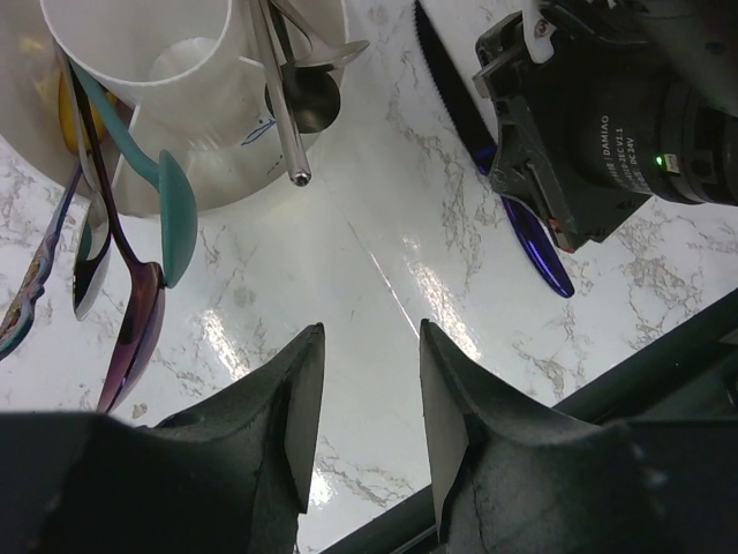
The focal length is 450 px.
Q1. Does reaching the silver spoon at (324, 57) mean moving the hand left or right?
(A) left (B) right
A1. A

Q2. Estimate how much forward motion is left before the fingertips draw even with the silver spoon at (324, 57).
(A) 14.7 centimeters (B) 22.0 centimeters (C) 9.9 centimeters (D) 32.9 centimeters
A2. C

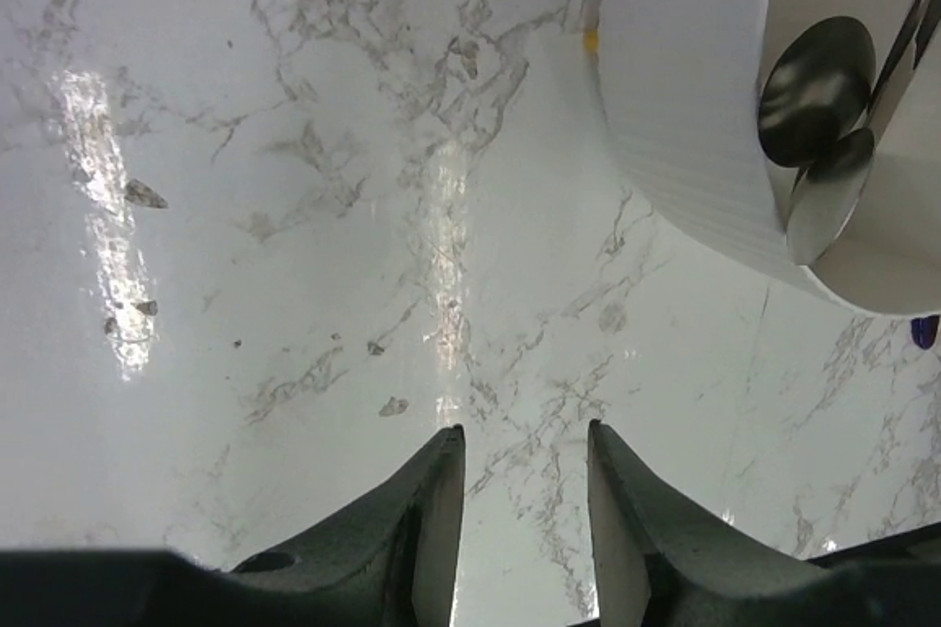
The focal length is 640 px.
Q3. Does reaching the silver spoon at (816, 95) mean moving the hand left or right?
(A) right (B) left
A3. A

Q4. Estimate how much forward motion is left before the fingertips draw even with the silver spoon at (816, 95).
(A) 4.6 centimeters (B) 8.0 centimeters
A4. A

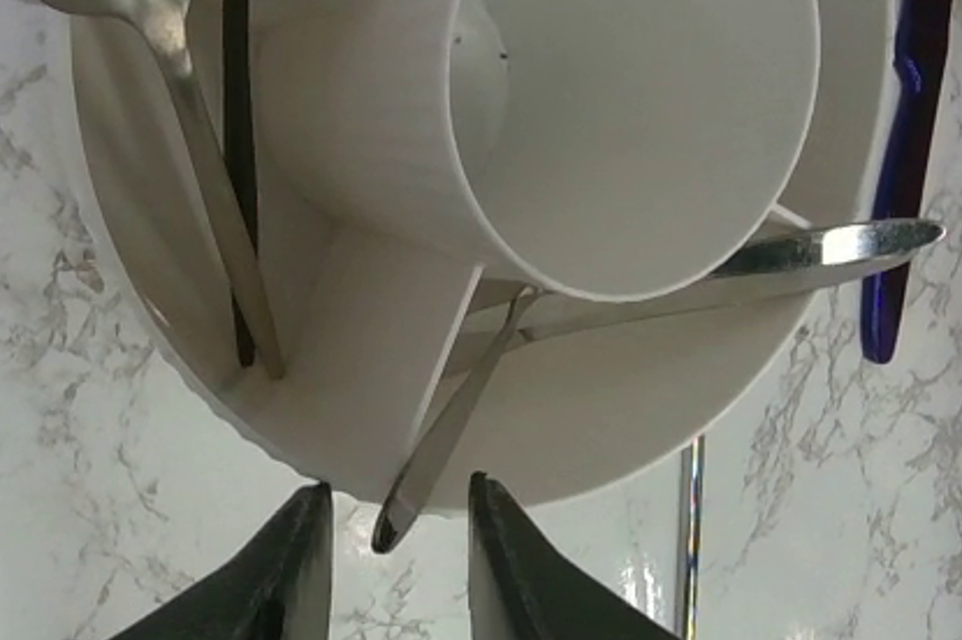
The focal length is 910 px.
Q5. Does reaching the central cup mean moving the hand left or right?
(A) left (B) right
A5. B

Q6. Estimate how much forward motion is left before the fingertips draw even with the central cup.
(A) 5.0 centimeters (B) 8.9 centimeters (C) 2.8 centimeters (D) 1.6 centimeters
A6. B

